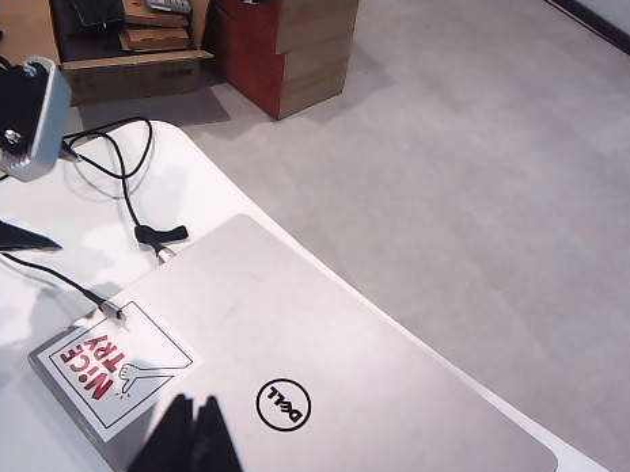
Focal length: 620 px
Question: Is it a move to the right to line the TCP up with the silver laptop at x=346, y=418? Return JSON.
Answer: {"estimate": true}

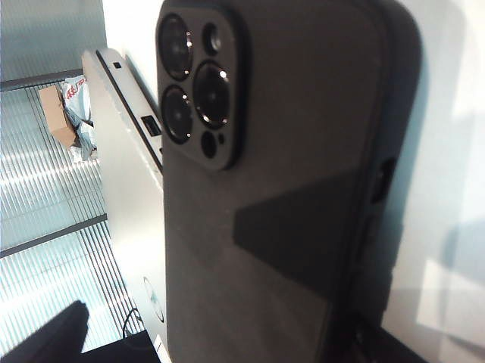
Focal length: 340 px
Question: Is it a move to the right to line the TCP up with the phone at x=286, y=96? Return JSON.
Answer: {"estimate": true}

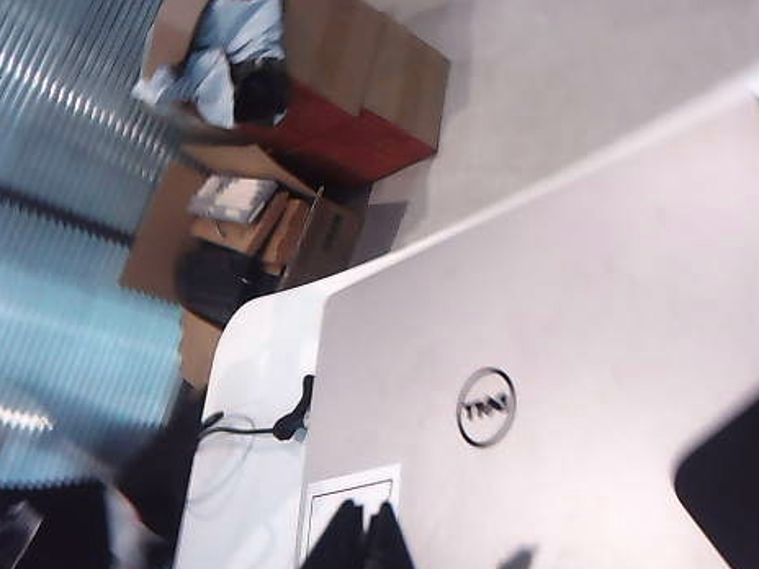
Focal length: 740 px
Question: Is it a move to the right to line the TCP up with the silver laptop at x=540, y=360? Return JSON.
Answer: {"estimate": true}

